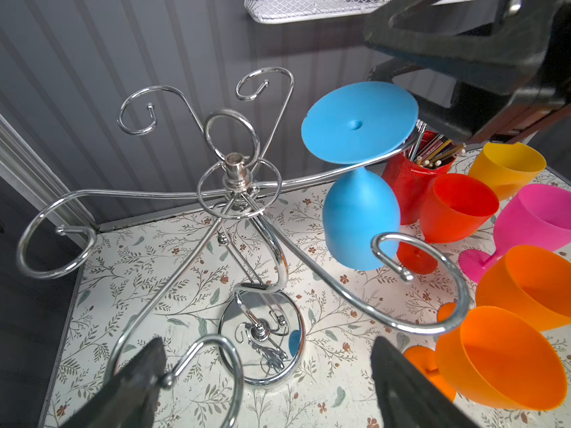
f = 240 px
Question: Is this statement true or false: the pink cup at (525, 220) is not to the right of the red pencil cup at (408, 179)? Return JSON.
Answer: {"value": "false"}

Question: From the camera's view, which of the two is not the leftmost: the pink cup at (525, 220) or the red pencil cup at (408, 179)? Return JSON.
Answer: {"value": "the pink cup"}

